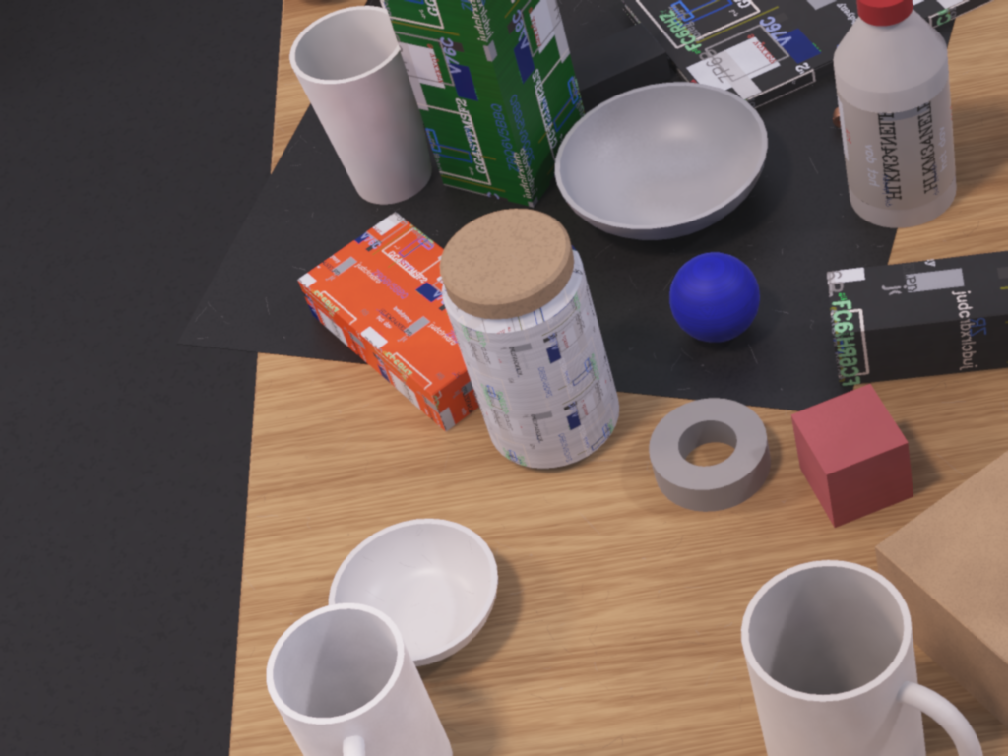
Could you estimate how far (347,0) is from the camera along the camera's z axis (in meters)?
1.430

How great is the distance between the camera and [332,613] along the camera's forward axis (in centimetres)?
93.9

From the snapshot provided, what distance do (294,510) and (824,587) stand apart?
1.142 feet

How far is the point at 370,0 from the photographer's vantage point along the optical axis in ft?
4.667

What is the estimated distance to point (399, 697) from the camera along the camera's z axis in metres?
0.909

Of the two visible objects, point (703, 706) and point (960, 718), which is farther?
point (703, 706)

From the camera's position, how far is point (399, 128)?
1225 millimetres

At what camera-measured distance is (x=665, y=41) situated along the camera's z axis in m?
1.303

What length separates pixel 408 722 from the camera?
3.025ft

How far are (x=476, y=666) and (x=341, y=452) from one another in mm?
179

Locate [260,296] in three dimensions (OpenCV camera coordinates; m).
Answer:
(-0.154, -0.051, 1.238)

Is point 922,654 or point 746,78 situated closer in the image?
point 922,654

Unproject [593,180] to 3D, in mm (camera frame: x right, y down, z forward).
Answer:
(56, -123, 1227)

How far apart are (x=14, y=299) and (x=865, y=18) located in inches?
71.56

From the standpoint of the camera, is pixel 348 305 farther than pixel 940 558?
Yes

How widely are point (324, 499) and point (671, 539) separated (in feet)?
0.672

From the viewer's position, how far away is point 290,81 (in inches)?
54.35
